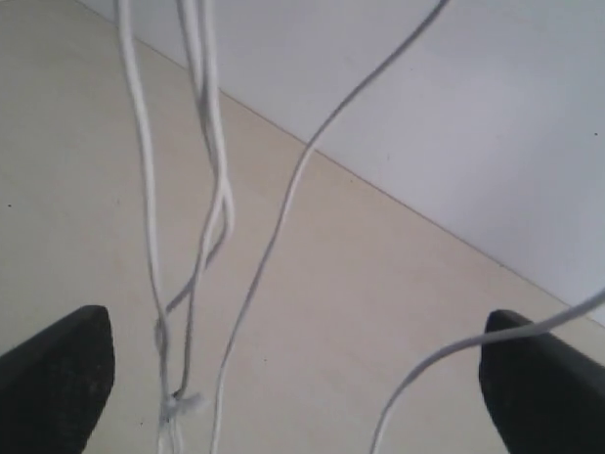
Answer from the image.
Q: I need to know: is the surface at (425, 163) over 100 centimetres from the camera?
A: no
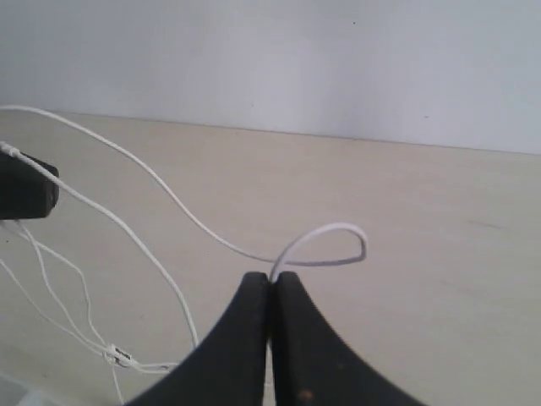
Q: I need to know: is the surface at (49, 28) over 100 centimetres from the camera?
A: no
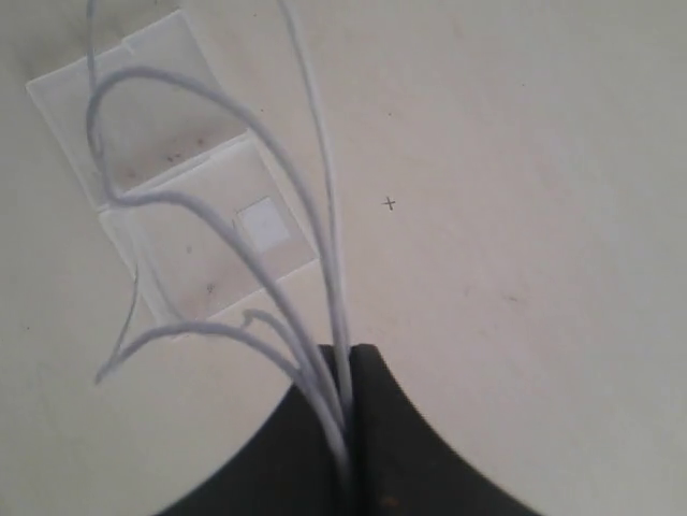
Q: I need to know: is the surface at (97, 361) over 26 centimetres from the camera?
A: yes
